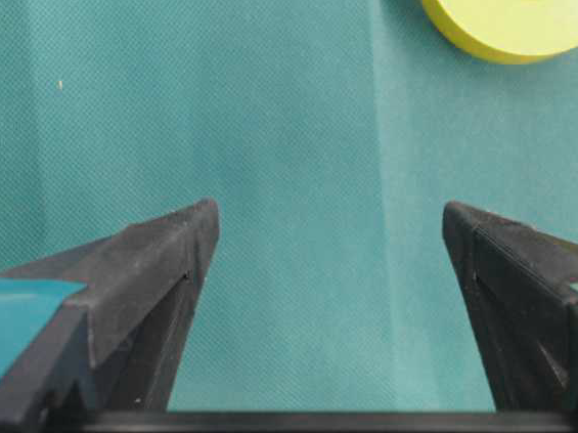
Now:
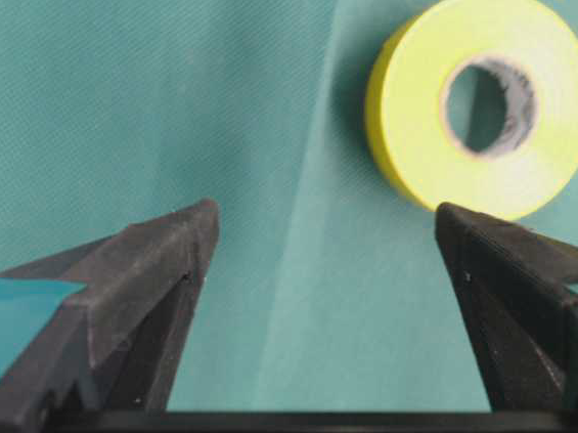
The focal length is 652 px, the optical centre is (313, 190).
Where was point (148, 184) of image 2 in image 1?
[242, 107]
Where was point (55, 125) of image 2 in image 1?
[151, 78]
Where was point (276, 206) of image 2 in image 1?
[359, 97]
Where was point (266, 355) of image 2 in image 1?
[388, 235]
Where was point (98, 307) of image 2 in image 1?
on the gripper
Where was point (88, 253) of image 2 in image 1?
on the gripper
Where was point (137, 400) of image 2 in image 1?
on the gripper
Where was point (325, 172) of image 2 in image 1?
[395, 54]
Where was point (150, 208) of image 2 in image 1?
[249, 127]
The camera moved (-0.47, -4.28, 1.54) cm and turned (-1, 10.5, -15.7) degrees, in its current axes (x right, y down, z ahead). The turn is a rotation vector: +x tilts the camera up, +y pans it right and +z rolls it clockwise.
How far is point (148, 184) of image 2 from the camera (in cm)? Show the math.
Same point in image 1: (242, 107)
Lens distortion: small
With the camera's turn undone = (242, 107) rotated by (1, -10.5, 15.7) degrees = (147, 59)
Disparity in y = 59 - 184 = -125 px
Pixels from centre = 59 - 190 = -131 px
Depth = (focal length · move down - pixels from centre · move ahead) / disparity = (652 · (-4.28) - (-131) · 1.54) / (-125) = (-2790.56 - (-201.74)) / (-125) = -2588.82 / (-125) = 20.7 cm
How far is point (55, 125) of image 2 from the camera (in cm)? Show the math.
Same point in image 1: (151, 78)
Lens distortion: small
With the camera's turn undone = (151, 78) rotated by (1, -10.5, 15.7) degrees = (59, 0)
Disparity in y = 0 - 125 = -125 px
Pixels from centre = 0 - 190 = -190 px
Depth = (focal length · move down - pixels from centre · move ahead) / disparity = (652 · (-4.28) - (-190) · 1.54) / (-125) = (-2790.56 - (-292.6)) / (-125) = -2497.96 / (-125) = 20.0 cm
